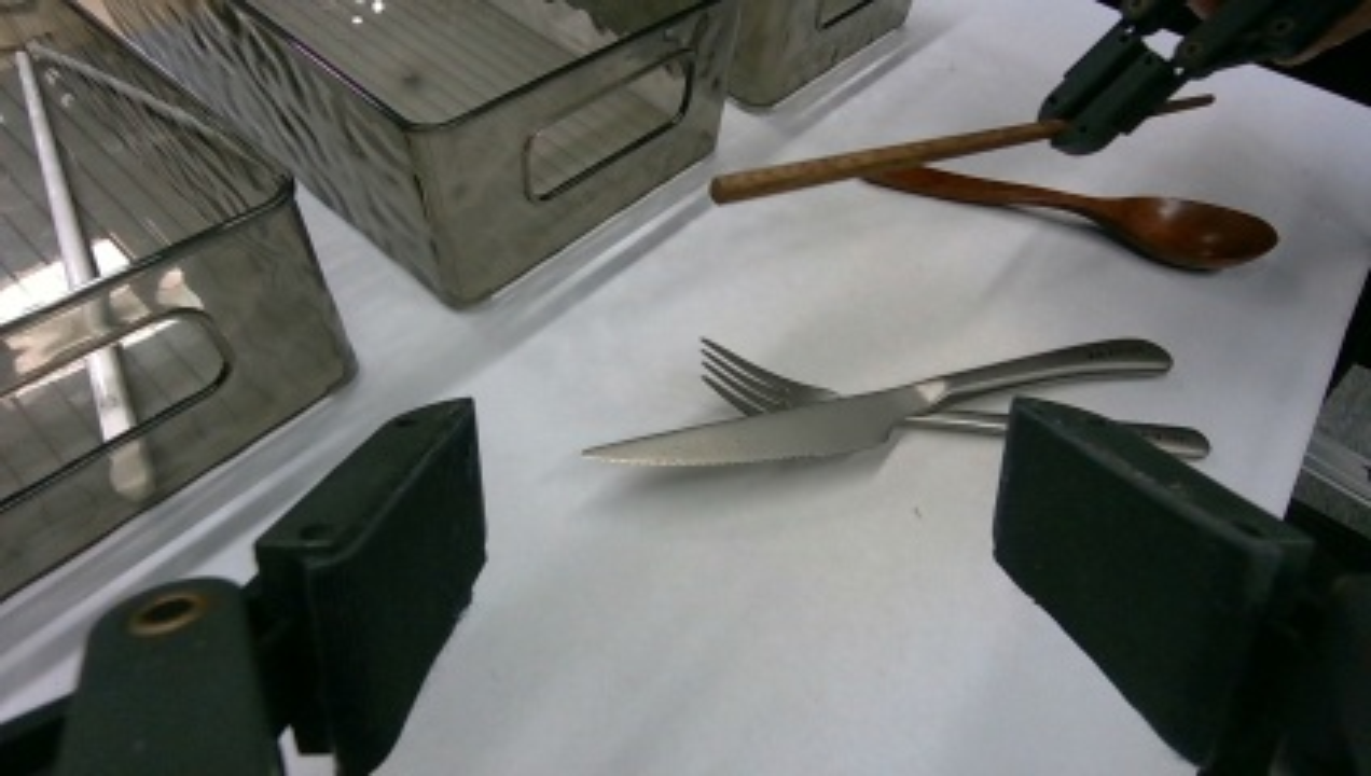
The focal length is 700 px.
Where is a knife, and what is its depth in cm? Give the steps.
Pixel: (839, 428)
Edges: (873, 391), (884, 442)
Size in the image = √((884 − 873)² + (442 − 391)²) = 52 px
True size ≈ 1.8 cm
Distance = focal length × true size / size in the image = 700 × 1.8 / 52 = 24.2 cm
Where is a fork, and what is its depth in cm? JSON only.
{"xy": [755, 389], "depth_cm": 23.8}
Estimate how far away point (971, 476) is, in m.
0.24
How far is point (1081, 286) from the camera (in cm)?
30.0
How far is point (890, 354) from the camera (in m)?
0.27
